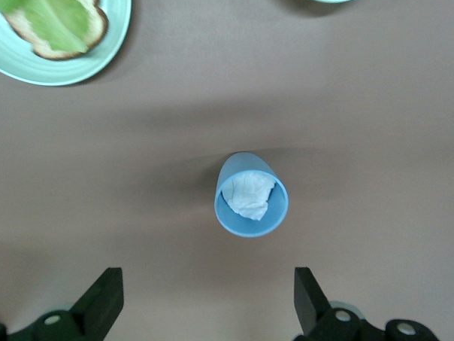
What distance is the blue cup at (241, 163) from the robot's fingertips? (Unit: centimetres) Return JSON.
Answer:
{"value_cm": 18.2}
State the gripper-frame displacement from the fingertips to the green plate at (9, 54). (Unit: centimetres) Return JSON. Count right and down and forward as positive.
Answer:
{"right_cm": -24.1, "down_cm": -17.2, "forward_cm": 18.2}
